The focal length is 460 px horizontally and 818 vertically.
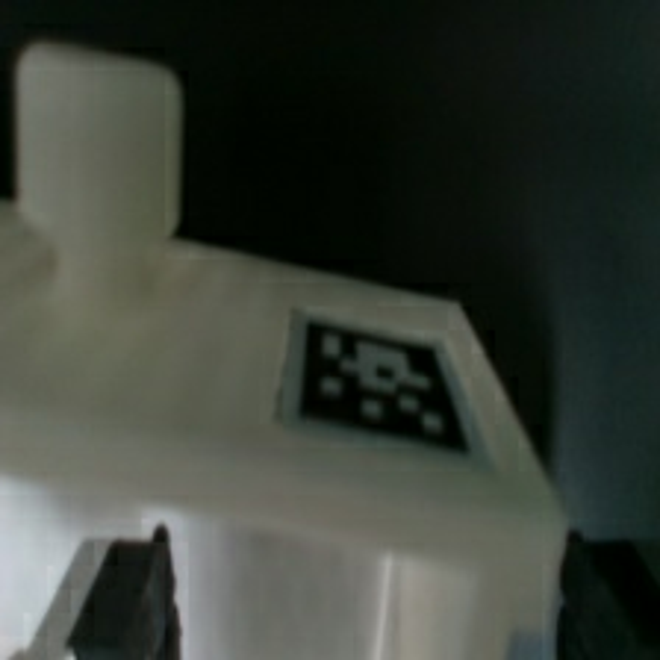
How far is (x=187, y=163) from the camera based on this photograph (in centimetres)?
8.3

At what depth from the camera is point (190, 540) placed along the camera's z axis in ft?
0.307

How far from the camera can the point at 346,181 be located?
0.275 feet

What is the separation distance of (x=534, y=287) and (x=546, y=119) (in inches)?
0.68

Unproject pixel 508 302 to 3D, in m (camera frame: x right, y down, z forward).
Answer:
(0.033, -0.002, 0.088)

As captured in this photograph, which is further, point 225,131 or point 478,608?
point 225,131

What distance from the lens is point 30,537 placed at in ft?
0.301

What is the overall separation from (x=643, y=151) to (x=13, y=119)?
0.366ft

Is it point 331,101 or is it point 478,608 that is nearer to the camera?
point 478,608

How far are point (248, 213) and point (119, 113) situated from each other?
3.2 centimetres

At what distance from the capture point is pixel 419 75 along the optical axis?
0.265 ft

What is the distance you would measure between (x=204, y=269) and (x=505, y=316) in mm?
55

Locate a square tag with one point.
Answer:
(375, 378)

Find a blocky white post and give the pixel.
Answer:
(98, 148)

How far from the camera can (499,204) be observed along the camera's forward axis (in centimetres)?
8.5

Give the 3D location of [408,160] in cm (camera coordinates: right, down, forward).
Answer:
(1.3, -1.7, 8.3)

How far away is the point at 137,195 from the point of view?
0.186ft

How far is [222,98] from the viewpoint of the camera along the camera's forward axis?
8.1 cm
